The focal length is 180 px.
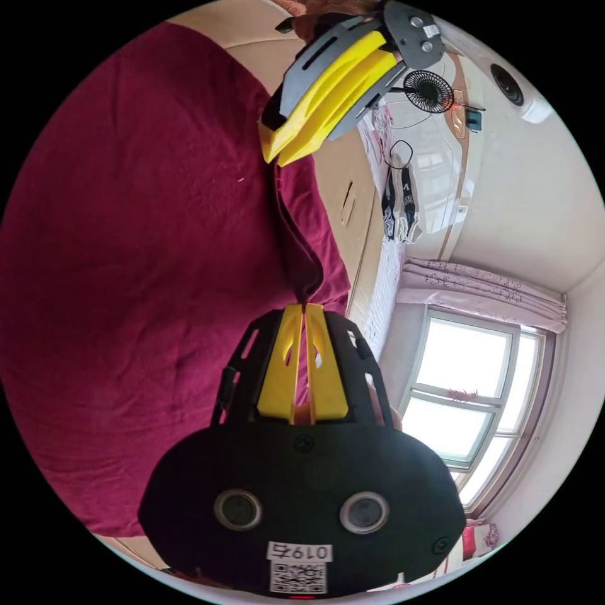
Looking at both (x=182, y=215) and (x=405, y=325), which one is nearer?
(x=182, y=215)

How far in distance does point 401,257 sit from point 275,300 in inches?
83.68

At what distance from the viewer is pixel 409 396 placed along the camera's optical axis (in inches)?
87.80

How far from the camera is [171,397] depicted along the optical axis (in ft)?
0.384

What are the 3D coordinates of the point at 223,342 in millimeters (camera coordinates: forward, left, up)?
(161, 78, -35)

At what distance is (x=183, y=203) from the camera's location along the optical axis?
0.339 feet

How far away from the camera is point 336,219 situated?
0.340 meters

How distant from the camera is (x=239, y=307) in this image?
0.565ft

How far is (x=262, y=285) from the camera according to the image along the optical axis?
19.3cm

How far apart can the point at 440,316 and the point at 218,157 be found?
3.132 m

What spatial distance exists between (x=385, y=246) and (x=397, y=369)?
1.951 meters

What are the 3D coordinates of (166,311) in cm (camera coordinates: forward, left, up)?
(11.0, 10.4, -0.3)

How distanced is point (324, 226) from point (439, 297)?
246.7cm

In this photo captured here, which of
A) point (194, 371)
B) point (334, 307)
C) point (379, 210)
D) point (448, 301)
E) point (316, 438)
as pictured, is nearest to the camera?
point (316, 438)

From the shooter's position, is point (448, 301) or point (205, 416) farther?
point (448, 301)

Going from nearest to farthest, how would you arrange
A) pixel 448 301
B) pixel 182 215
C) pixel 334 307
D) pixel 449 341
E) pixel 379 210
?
1. pixel 182 215
2. pixel 334 307
3. pixel 379 210
4. pixel 448 301
5. pixel 449 341

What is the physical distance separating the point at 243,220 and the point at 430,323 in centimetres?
307.4

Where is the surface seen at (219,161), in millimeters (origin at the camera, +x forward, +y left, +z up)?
(114, 74, 128)

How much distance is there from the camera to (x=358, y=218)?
0.459 metres

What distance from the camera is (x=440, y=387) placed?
2101mm

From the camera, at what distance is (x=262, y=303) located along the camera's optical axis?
198 mm
